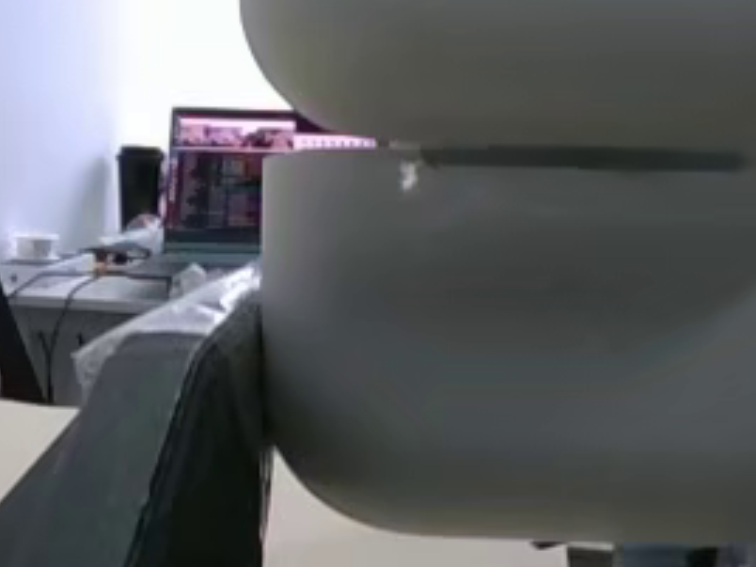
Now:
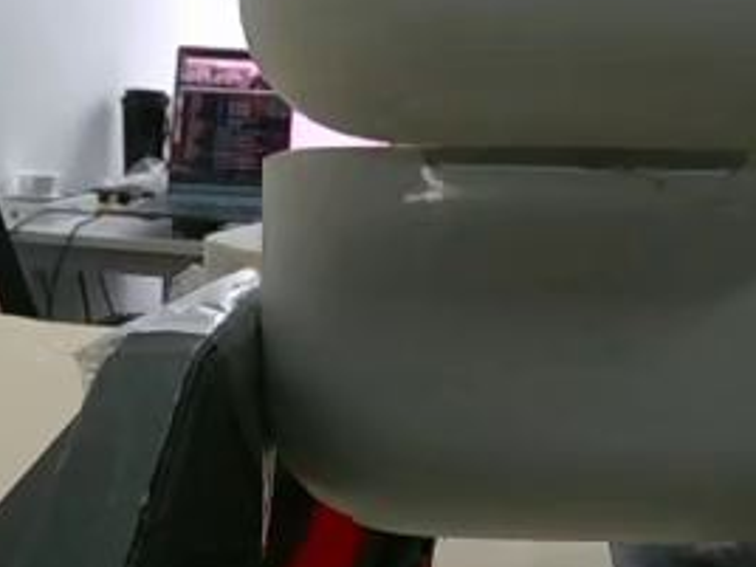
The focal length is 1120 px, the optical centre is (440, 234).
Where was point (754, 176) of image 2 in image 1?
on the gripper
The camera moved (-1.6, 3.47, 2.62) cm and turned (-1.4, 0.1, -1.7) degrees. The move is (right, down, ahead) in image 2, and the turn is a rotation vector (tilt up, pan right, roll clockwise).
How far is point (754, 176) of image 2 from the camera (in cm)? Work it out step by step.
Match in image 1: it moves with the camera, so can't triangulate
Estimated depth ≈ 8.5 cm
